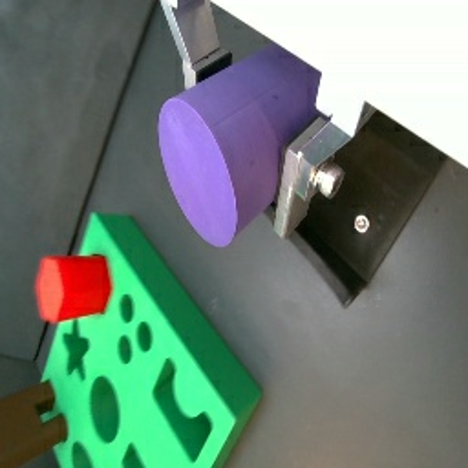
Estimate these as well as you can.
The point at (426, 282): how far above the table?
0.0 centimetres.

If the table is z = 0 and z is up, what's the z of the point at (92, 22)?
4.7 centimetres.

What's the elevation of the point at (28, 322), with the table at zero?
2.2 centimetres.

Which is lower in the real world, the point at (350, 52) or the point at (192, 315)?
The point at (192, 315).

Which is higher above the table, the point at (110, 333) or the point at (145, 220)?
The point at (110, 333).

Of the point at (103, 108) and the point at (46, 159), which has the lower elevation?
The point at (103, 108).

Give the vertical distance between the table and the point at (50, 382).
5.0 centimetres.

